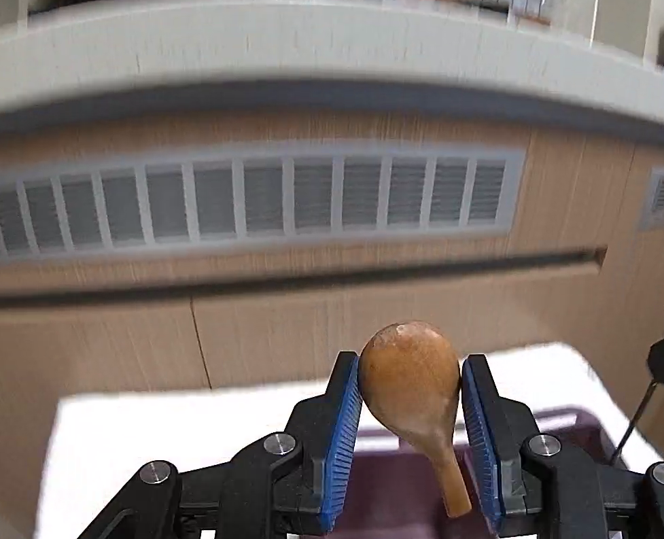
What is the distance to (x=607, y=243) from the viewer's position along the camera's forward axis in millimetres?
397

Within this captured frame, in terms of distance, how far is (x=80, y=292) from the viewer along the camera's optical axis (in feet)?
1.06

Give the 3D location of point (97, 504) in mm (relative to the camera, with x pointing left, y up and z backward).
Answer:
(198, -186, -259)

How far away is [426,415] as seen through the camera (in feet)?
0.34

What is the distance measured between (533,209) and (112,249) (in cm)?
37.2

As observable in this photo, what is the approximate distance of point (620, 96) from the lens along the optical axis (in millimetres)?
284

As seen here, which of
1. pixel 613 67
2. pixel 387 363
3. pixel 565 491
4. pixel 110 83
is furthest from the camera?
pixel 613 67

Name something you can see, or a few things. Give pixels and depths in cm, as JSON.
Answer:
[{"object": "white-covered counter", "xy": [150, 433], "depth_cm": 33.1}, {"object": "wooden spoon", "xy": [412, 386], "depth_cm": 10.3}]

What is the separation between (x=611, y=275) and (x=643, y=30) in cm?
69.0

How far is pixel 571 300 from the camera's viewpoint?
1.406 ft

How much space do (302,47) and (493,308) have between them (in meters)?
0.31

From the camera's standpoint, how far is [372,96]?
11.17 inches

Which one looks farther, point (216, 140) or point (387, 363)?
point (216, 140)

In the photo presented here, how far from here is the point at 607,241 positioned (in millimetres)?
396

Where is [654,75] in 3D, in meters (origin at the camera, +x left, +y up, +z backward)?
(-0.296, 0.186, -0.276)

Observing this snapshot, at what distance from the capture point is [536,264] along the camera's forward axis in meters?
0.40

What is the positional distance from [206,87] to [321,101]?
0.08 metres

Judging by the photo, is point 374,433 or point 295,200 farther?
point 295,200
